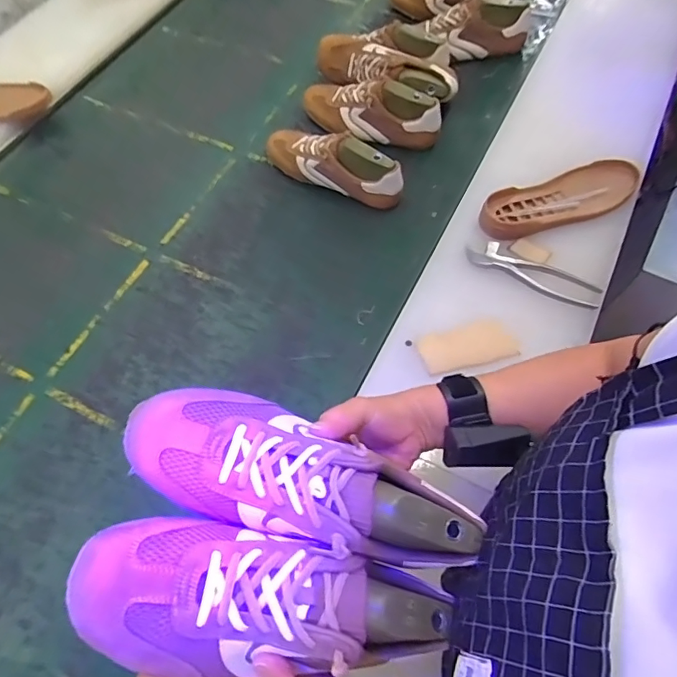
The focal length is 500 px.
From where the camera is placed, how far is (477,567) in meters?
0.355

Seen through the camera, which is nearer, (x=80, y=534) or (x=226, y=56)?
(x=80, y=534)

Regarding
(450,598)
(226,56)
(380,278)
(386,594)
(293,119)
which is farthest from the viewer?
(226,56)

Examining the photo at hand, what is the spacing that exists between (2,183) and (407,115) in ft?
2.516

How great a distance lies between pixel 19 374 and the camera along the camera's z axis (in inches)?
29.54

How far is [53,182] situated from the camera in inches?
37.55

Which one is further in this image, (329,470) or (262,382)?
(262,382)

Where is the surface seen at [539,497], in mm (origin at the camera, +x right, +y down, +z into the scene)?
(117, 93, 290)

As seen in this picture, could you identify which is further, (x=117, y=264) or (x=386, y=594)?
(x=117, y=264)

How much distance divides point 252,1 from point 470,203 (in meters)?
0.824

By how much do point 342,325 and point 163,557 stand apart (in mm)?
492

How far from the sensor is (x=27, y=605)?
0.596 metres

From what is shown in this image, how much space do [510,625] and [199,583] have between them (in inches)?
7.14

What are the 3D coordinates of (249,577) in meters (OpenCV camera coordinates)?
(-0.056, 0.151, 0.314)

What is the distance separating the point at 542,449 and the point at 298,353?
473 millimetres

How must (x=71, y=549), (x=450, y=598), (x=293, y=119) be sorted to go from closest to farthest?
(x=450, y=598)
(x=71, y=549)
(x=293, y=119)

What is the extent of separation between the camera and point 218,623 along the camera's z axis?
30.0cm

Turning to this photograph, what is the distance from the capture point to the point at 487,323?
672 millimetres

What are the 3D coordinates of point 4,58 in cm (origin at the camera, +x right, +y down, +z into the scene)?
(-80.0, -67.2, 119.4)

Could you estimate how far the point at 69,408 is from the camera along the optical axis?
28.38 inches

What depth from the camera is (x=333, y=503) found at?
331mm

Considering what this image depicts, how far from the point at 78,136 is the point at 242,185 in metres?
0.403

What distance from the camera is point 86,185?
952 millimetres
